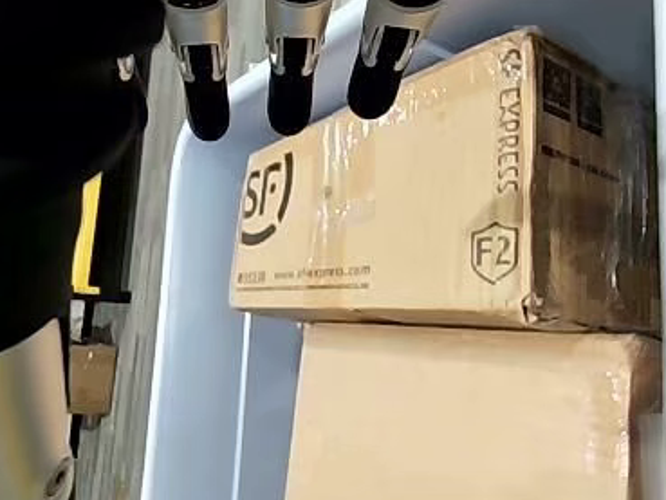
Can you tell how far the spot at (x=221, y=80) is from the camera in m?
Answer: about 0.160 metres
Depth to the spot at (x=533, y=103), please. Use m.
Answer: about 0.256 metres
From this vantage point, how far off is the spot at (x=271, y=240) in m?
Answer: about 0.405 metres
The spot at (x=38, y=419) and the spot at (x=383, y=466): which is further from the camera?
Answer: the spot at (x=383, y=466)
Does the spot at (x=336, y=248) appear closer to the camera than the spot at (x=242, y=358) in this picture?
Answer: yes
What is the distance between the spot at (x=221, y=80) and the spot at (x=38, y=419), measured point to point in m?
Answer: about 0.115 metres
